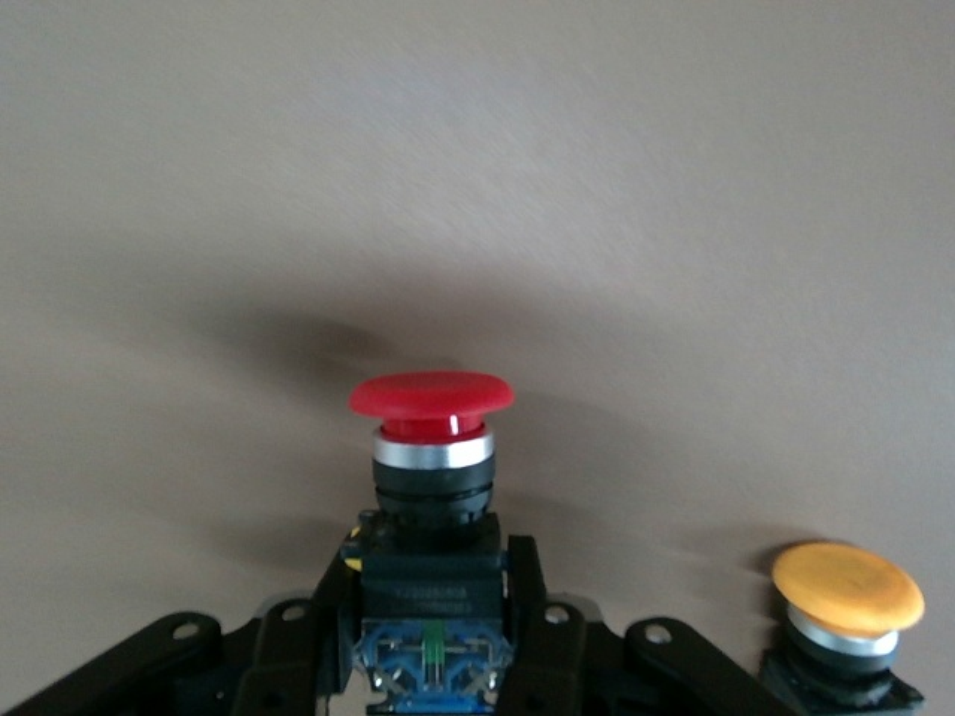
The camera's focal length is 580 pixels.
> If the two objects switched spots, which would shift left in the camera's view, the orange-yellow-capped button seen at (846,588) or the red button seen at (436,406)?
the orange-yellow-capped button
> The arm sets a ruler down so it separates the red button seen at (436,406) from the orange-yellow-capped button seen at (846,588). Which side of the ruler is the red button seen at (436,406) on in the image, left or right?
left
